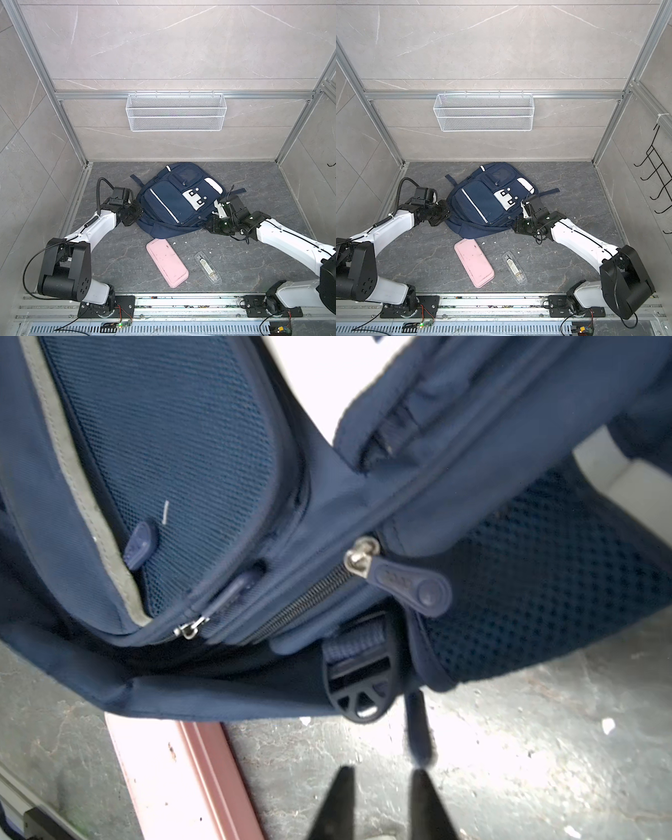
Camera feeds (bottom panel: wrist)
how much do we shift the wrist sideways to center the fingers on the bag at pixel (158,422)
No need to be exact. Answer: 3 inches to the left, more or less.
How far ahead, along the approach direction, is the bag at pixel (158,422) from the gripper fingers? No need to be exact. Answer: Still 3 inches.
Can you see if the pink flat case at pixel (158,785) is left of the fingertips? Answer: yes
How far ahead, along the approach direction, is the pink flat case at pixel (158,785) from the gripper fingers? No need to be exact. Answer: Looks like 3 inches.
